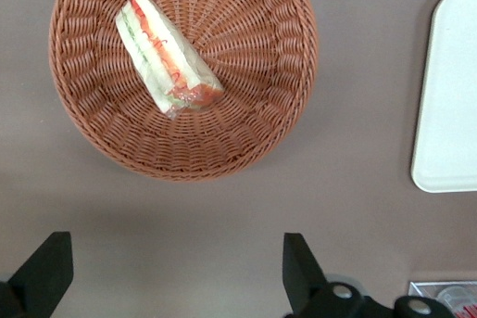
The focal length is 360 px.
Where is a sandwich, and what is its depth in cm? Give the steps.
Pixel: (166, 53)
Edges: (138, 73), (183, 38)
Span in pixels = √((183 − 138)² + (73 − 38)²) = 57 px
Physical span ≈ 5.6 cm
Distance = focal length × physical span / span in pixels = 360 × 5.6 / 57 = 35.4 cm
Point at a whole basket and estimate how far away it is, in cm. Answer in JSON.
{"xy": [182, 44], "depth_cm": 34.5}
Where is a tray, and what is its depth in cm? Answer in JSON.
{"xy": [462, 90], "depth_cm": 45.5}
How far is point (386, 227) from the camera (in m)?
0.518
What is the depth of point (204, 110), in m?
0.451
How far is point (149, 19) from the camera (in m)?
0.365
